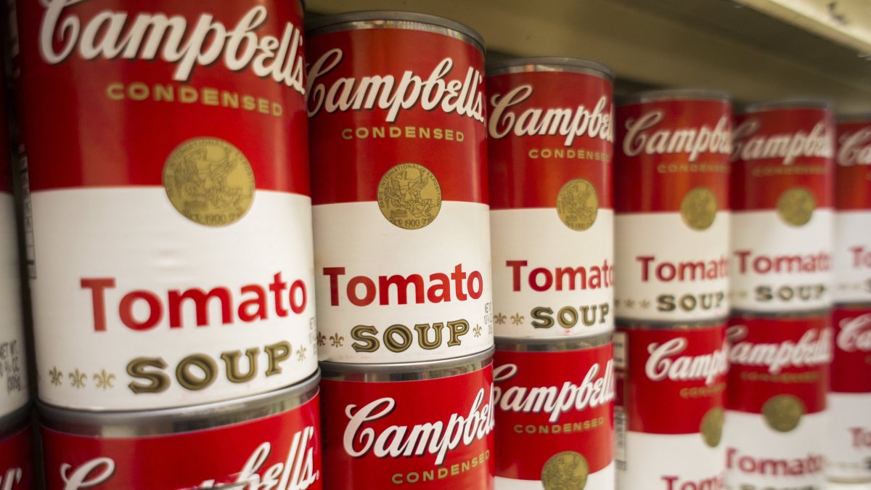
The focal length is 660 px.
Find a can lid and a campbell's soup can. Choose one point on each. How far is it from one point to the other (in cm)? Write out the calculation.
Can lid: at (178, 416), depth ≈ 15.5 cm
Campbell's soup can: at (400, 186), depth ≈ 18.9 cm
Difference in the image plane ≈ 7.6 cm
Depth difference = 18.9 − 15.5 = 3.4 cm
Straight-line distance = √(difference in the image plane² + depth difference²) = √(7.6² + 3.4²) = 8.3 cm
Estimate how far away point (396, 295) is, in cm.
18.9
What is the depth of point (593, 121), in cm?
23.3
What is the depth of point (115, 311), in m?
0.152
